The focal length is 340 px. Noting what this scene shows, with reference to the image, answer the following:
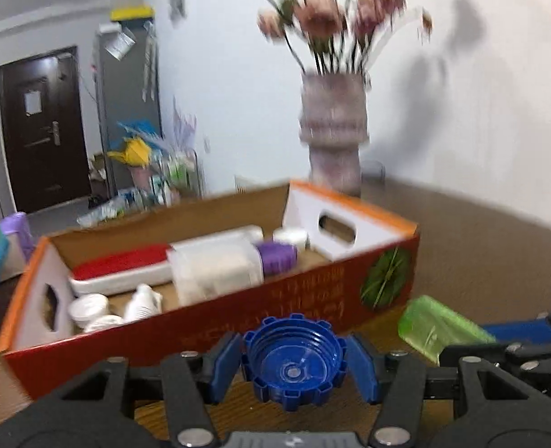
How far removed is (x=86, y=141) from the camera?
12.923 feet

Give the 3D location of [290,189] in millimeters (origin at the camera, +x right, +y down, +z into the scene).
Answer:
(20, -47, 453)

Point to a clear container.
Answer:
(215, 267)

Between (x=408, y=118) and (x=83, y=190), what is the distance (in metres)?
4.495

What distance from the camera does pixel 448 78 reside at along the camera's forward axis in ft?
1.904

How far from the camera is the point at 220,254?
32.0 centimetres

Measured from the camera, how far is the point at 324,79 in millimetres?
566

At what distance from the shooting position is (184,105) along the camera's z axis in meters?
2.167

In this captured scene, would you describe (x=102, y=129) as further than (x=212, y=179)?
Yes

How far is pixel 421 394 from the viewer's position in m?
0.071

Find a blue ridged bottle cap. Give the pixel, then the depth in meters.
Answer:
(293, 370), 0.142 meters

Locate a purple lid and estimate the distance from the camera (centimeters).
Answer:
(278, 255), 35.0 centimeters

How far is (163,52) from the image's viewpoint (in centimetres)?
240.6

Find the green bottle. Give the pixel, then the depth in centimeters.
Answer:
(435, 327), 17.5 centimeters

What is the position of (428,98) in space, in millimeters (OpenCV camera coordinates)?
(324, -278, 641)

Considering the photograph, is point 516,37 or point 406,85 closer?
point 516,37

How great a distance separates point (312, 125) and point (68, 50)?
452.2 cm

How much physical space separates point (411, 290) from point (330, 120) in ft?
1.234

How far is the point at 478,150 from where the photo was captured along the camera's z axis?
56.7cm

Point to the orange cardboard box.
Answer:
(215, 330)

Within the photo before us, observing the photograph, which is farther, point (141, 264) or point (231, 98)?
point (231, 98)

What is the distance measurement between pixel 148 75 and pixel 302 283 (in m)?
3.012

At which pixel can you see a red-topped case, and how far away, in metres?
(121, 267), 0.330 metres
